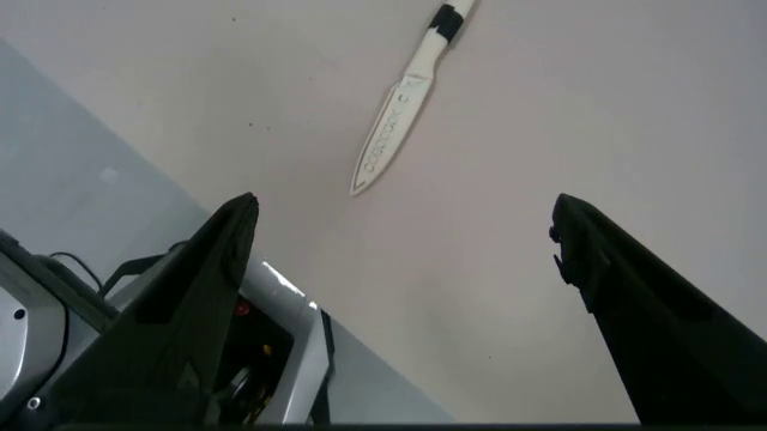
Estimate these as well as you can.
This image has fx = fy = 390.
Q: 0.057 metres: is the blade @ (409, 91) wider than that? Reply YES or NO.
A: NO
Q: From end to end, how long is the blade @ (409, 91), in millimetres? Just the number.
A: 104
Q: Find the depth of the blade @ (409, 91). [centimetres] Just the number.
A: 31
